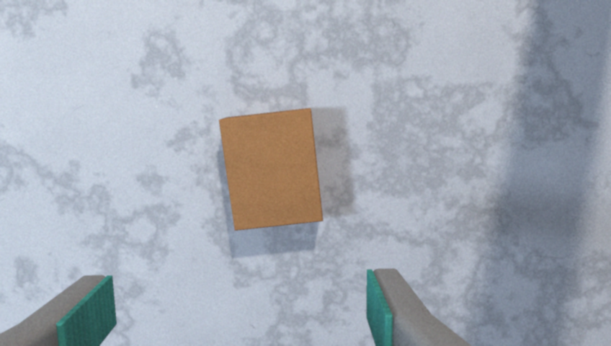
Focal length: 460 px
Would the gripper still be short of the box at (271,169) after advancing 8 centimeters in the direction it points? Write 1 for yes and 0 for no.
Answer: 1
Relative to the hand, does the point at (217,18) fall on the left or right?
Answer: left
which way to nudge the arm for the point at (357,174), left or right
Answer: right
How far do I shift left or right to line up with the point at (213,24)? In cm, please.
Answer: left: 4 centimeters
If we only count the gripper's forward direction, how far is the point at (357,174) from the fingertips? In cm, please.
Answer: 18 centimeters
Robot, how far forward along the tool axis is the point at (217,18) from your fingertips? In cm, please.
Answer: 18 centimeters
